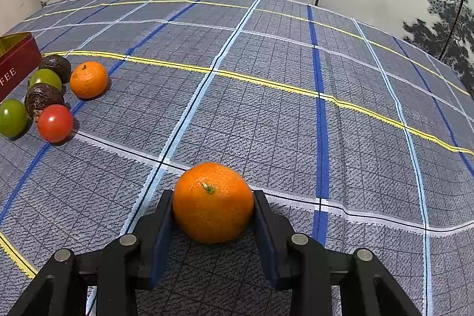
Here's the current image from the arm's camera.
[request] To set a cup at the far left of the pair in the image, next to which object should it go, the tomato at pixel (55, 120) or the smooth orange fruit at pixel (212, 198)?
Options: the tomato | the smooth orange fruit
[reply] the tomato
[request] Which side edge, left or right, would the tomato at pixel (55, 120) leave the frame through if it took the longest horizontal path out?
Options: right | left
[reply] right
